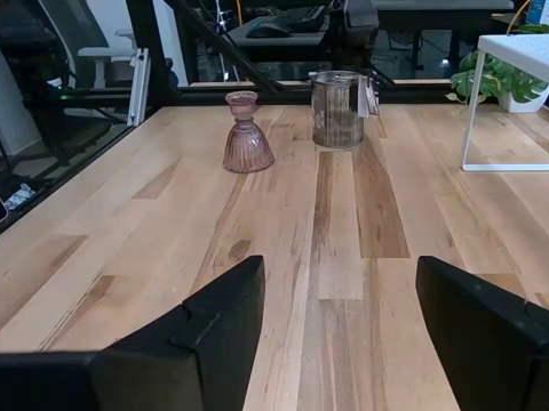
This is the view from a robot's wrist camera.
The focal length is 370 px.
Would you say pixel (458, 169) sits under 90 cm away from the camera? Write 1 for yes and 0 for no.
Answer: 1
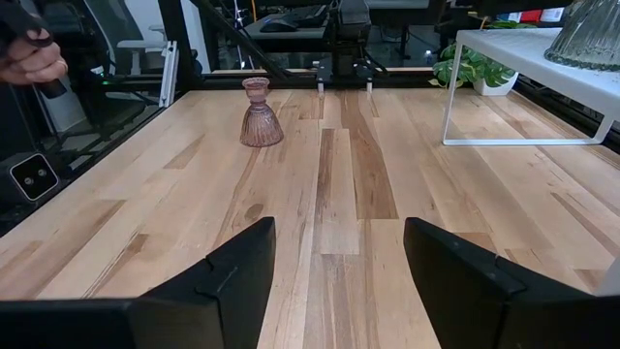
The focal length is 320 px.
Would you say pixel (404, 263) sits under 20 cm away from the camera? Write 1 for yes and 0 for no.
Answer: 0
